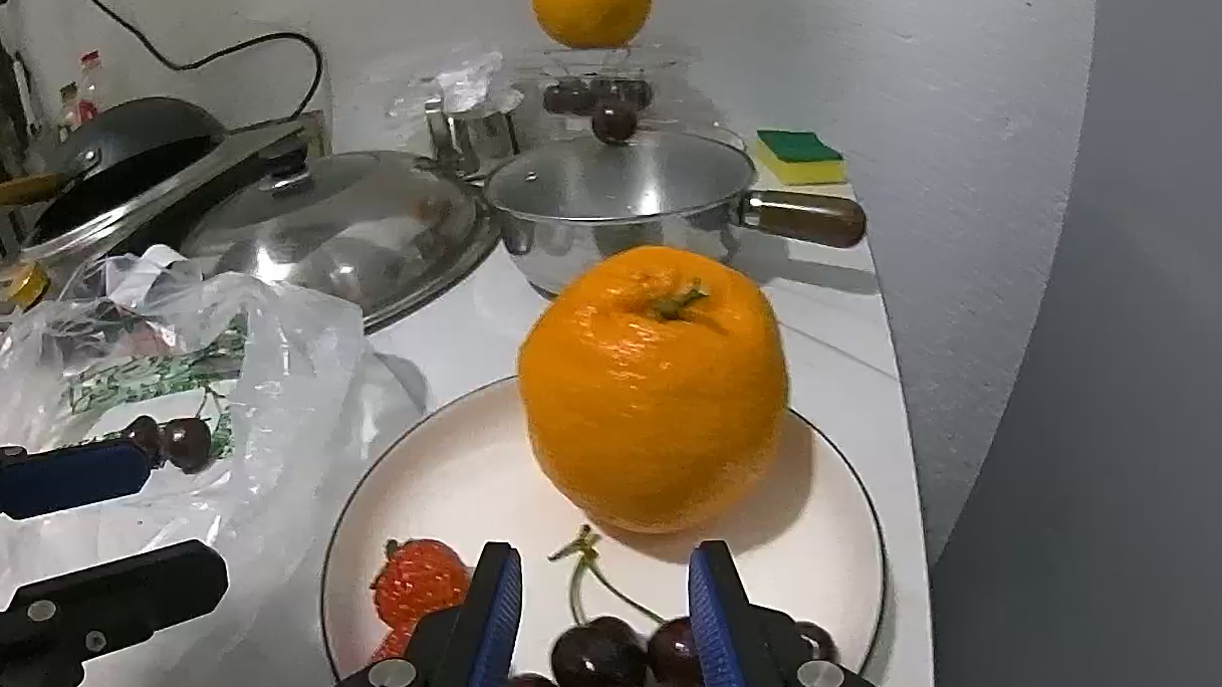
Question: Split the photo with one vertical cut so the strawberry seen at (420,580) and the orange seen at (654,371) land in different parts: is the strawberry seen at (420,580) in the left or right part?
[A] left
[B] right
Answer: A

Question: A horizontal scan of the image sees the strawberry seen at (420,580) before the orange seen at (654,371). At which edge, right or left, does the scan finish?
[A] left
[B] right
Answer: B

